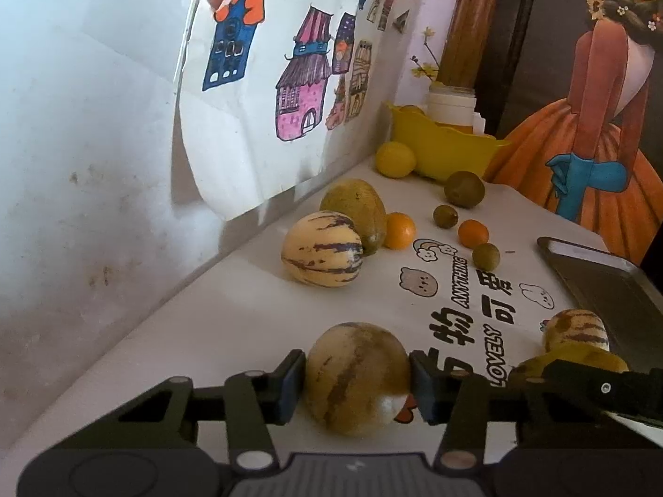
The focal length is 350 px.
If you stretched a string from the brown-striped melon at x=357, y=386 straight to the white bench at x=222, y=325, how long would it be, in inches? 3.6 inches
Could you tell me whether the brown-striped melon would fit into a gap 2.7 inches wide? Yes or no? yes
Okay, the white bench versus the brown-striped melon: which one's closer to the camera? the brown-striped melon
